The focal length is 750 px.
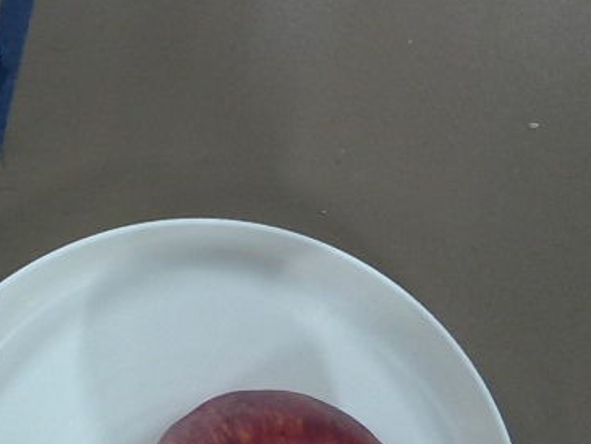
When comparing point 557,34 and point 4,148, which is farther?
point 557,34

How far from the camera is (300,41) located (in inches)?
9.21

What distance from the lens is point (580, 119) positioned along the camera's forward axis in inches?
9.67

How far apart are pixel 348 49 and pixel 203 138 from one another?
2.08 inches

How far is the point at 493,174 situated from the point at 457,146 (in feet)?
0.046

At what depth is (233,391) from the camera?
22.6 cm

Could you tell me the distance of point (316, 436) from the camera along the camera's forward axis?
0.576ft

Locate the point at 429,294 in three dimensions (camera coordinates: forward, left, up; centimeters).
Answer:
(23.9, -4.1, -2.2)

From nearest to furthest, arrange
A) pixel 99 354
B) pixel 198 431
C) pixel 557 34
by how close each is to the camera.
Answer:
pixel 198 431, pixel 99 354, pixel 557 34

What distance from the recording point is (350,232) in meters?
0.236

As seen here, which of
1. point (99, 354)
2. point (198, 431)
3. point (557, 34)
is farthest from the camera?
point (557, 34)

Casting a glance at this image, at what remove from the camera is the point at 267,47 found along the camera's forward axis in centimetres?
23.3

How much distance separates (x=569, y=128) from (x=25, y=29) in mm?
171

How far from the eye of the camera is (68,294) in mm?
214

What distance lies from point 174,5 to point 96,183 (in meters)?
0.060

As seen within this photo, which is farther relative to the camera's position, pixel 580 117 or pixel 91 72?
pixel 580 117

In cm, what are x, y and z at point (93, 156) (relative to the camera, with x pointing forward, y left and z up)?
(22.5, 6.2, 2.0)

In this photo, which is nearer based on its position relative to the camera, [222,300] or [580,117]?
[222,300]

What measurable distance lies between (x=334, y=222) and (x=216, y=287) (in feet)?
0.137

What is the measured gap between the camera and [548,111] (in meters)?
0.244

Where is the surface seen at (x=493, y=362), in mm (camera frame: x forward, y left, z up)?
(241, -61, -43)

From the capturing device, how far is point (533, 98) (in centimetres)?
24.4

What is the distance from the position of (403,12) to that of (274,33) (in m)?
0.041
